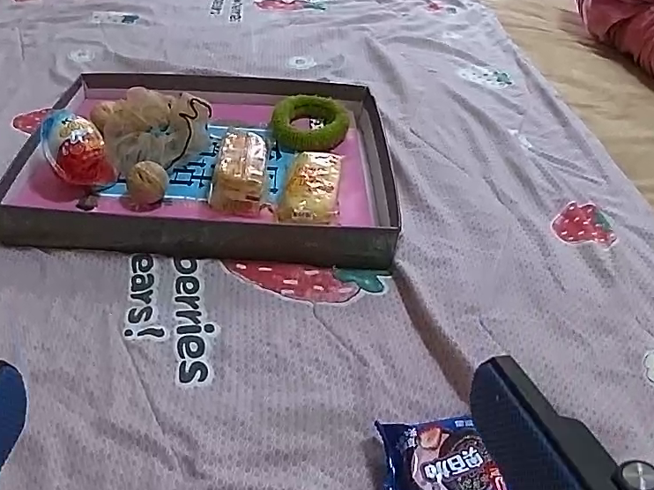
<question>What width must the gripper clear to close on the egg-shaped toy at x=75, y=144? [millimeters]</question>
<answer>49 millimeters</answer>
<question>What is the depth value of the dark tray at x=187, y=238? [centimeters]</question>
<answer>37.2 centimeters</answer>
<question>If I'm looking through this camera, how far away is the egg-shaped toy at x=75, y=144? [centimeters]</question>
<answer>40.9 centimeters</answer>
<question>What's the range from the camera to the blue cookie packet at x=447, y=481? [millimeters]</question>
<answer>211 millimeters</answer>
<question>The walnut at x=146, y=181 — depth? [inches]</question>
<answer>16.0 inches</answer>
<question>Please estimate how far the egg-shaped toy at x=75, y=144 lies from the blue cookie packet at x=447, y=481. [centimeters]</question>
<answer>34.8 centimeters</answer>
